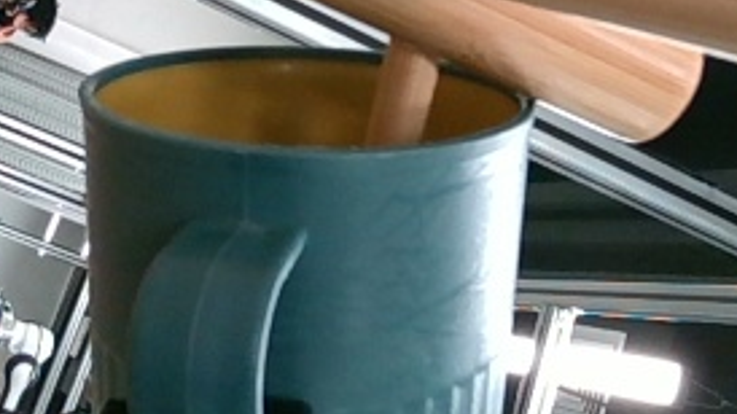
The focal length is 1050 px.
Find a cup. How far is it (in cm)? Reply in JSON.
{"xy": [275, 256], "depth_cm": 13.7}
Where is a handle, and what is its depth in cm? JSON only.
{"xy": [211, 288], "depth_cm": 13.4}
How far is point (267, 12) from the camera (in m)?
0.827
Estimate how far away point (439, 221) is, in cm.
15.0
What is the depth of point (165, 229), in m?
0.150
